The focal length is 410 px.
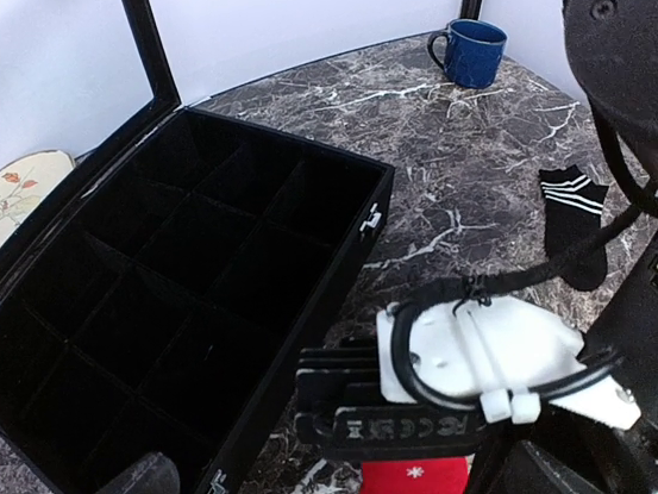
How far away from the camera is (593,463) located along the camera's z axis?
90 millimetres

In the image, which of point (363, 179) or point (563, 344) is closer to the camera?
point (563, 344)

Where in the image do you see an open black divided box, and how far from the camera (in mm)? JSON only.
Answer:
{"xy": [165, 282], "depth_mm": 300}

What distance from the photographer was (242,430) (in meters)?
0.216

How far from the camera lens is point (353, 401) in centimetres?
9.7

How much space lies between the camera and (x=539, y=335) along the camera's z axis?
0.105 meters

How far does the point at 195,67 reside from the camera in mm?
532

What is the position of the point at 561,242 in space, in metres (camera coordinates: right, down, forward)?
(0.248, -0.007, 0.388)

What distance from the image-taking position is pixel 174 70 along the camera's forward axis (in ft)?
1.690

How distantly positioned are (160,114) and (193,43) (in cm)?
18.7

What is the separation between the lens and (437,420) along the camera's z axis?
0.093 meters

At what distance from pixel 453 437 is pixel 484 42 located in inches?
24.54

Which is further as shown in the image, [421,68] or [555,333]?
[421,68]

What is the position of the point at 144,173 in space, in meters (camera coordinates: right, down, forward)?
(-0.187, -0.076, 0.382)

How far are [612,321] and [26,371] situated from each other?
1.392ft

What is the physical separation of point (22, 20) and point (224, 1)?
0.893 ft

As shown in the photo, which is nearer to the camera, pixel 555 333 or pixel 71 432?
pixel 555 333

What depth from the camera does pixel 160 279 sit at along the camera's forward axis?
0.302m
